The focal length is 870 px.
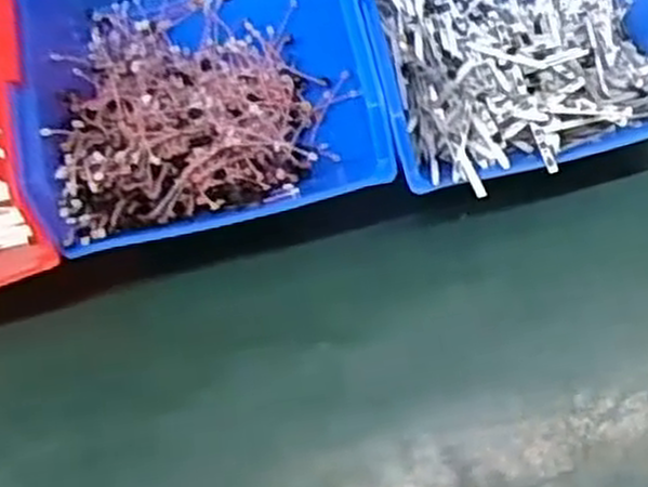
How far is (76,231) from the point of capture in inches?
12.91

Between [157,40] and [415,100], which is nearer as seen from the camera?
[415,100]

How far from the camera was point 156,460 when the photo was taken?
0.348 m

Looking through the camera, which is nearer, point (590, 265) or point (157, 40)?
point (590, 265)

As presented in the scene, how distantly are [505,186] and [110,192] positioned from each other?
0.151 meters

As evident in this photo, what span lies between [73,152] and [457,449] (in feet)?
0.578

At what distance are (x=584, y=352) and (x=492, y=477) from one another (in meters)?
0.061

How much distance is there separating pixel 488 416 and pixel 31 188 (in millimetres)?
181

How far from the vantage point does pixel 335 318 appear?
33.5 centimetres

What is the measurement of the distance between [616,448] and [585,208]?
3.86 inches

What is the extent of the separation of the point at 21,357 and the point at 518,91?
21.5 cm

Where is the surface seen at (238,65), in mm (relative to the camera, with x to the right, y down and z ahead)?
(-34, -75, 377)

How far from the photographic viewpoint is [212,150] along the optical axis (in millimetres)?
345

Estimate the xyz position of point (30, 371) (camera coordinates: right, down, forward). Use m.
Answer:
(-0.108, 0.048, 0.363)

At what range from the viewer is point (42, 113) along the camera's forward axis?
333 millimetres

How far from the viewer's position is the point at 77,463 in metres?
0.359

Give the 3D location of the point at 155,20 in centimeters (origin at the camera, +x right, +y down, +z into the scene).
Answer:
(-7.0, -9.7, 39.4)

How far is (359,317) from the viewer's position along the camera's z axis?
0.336 meters

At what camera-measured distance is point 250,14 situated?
0.390 m

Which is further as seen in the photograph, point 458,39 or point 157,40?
point 157,40

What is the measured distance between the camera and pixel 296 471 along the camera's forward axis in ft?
1.068
